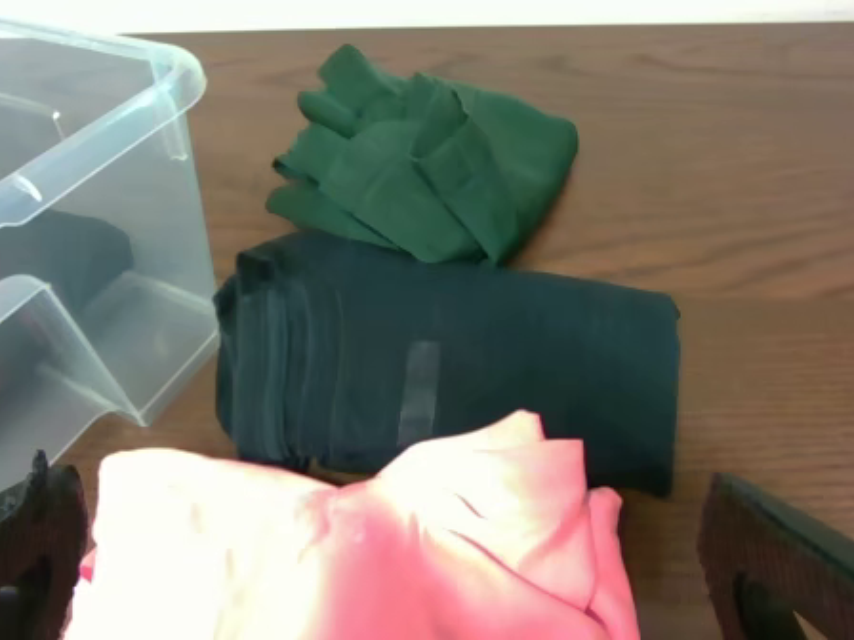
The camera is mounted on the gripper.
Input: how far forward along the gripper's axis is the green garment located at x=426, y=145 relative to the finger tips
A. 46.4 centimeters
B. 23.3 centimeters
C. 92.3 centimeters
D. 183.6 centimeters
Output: B. 23.3 centimeters
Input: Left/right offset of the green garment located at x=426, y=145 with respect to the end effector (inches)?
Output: right: 0.6 inches
